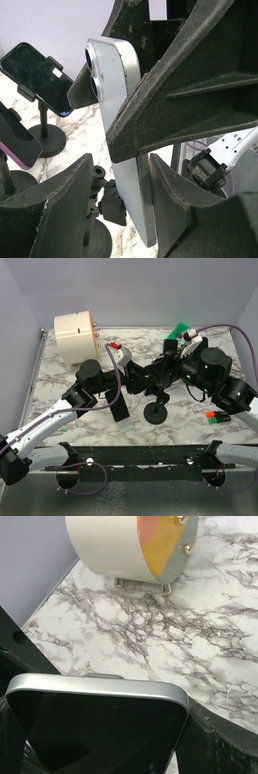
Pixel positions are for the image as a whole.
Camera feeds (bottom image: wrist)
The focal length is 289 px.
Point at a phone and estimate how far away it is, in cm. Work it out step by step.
Location: (100, 737)
Opposite edges: (24, 732), (176, 744)
Size in pixels = √((176 - 24)² + (744 - 732)²) = 152 px
Physical size ≈ 6.5 cm
Distance = focal length × physical size / size in pixels = 289 × 6.5 / 152 = 12.4 cm
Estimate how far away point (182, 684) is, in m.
0.53
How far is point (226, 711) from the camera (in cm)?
48.0
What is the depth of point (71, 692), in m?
0.10
